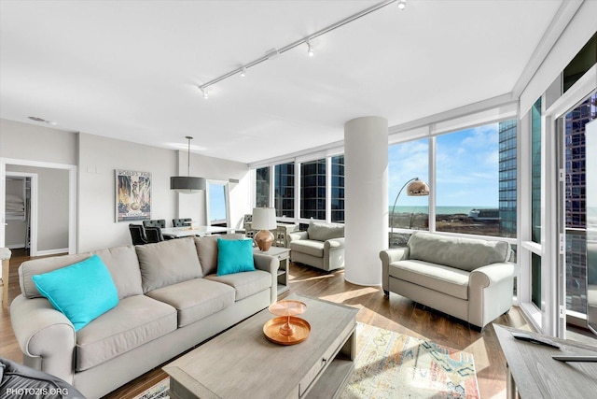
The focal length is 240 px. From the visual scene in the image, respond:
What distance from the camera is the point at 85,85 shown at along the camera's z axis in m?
2.99

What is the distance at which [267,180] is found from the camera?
7.79 meters

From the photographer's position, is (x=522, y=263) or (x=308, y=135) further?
(x=308, y=135)

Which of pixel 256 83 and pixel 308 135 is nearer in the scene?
pixel 256 83

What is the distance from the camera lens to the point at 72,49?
2.29 m

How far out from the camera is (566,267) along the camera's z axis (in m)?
2.18

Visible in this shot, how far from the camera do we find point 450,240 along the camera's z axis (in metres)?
3.24

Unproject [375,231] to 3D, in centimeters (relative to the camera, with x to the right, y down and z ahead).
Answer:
(121, 50, 383)

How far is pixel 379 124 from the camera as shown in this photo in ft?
12.6

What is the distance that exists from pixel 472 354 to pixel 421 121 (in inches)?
129

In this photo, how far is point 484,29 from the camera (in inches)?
77.5

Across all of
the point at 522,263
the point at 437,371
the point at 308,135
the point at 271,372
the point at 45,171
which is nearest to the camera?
the point at 271,372

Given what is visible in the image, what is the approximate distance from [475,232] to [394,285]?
154cm

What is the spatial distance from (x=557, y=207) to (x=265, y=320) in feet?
9.14

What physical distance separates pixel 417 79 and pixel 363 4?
53.7 inches

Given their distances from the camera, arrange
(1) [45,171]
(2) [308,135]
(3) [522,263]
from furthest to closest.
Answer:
(1) [45,171] → (2) [308,135] → (3) [522,263]

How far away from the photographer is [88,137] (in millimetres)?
5039

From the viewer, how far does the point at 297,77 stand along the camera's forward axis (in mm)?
2738

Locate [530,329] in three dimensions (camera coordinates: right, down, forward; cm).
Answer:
(239, 134, 251)

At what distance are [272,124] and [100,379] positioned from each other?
3875mm

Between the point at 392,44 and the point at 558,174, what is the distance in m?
1.93

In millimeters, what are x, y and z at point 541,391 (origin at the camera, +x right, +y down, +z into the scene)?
(923, 730, 923)

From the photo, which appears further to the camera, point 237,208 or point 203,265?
point 237,208
